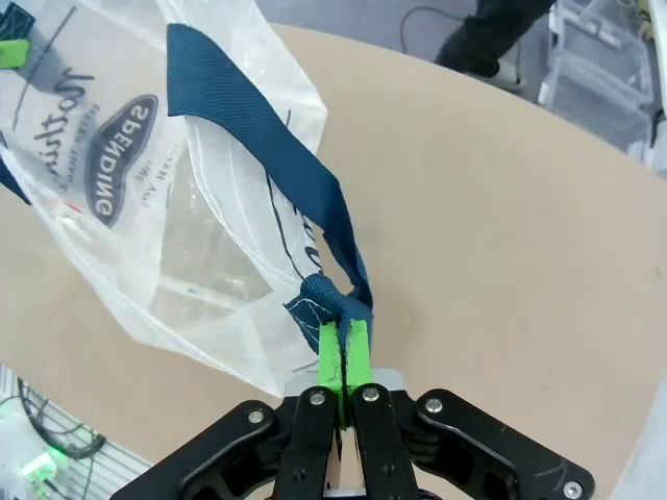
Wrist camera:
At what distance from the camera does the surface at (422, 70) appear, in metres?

~0.420 metres

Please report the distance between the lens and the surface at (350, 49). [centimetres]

~42.3 centimetres

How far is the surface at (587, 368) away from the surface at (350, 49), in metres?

~0.501 metres

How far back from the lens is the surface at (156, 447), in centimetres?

~40.3 centimetres

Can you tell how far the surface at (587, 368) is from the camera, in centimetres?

~39.2 centimetres

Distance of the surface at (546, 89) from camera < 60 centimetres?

No

